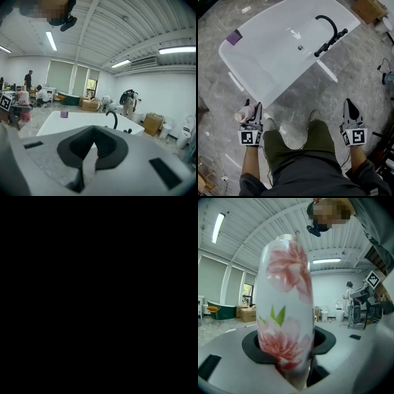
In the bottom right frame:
Is point column 249, row 266 set back farther from the camera than point column 308, row 246?
1. Yes 2. No
1
Is point column 312, row 270 set back farther from the camera than point column 253, row 266?
1. No 2. Yes
2
What distance separates point column 315, row 299 from point column 249, row 266?
1. 9.4 ft 2. 13.7 ft
2
More than 5 ft between the camera and point column 340, row 288?
1. No 2. Yes
2
I want to know how far point column 318, row 300 is from the camera.
1. 2.2 ft 2. 4.8 ft 3. 10.4 ft
3
Estimate the distance that separates point column 253, row 266 and point column 340, row 288.
1. 10.0 ft 2. 16.5 ft
2
Less than 5.1 ft between the lens and point column 315, row 299?
1. No 2. Yes
1
